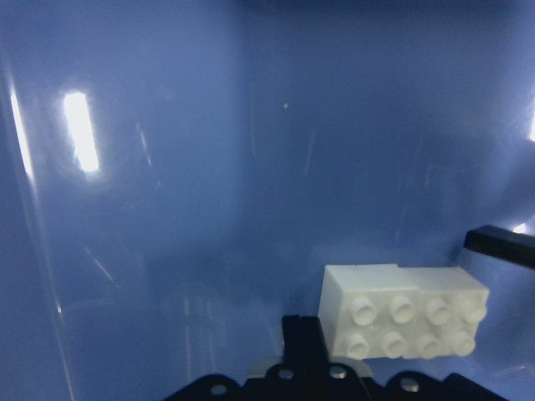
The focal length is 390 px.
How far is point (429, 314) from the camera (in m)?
0.150
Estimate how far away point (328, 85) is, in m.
0.136
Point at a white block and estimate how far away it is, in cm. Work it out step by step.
Position in the image: (390, 311)
Opposite edges: (318, 312), (486, 310)
Size in pixels = sqrt((486 - 318)**2 + (312 - 310)**2) = 168 px
True size ~ 6.8 cm
Depth = focal length * true size / size in pixels = 390 * 6.8 / 168 = 15.8 cm
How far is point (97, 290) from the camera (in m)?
0.143
